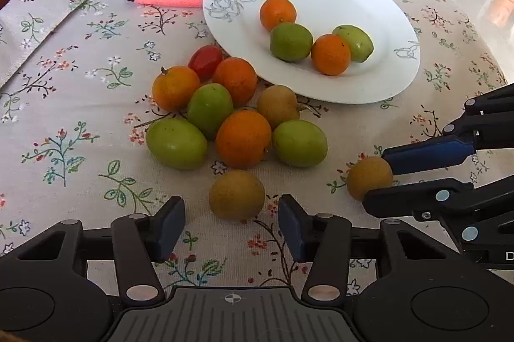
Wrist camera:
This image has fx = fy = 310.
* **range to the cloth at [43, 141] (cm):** 18.3
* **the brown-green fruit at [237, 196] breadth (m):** 0.029
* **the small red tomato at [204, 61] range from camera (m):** 0.213
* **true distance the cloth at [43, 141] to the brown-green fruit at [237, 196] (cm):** 13.8
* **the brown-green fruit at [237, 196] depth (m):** 0.154
